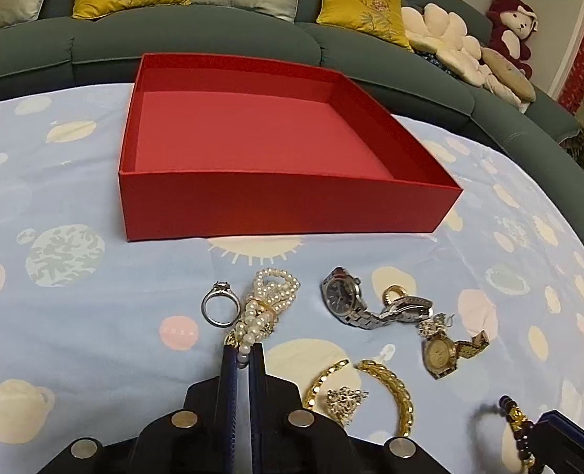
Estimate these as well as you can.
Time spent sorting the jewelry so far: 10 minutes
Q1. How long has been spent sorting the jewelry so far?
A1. 10 minutes

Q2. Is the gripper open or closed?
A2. The gripper looks closed, with its fingertips nearly together.

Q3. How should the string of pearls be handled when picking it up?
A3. Grip it gently and lift it slowly so the string does not snap or snag.

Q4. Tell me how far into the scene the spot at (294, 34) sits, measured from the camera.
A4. 33.8 inches.

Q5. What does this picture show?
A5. A red box and several pieces of jewelry, including watches and pearls, lie on a pale blue patterned cloth in front of a green sofa, with a dark gripper at the bottom edge.

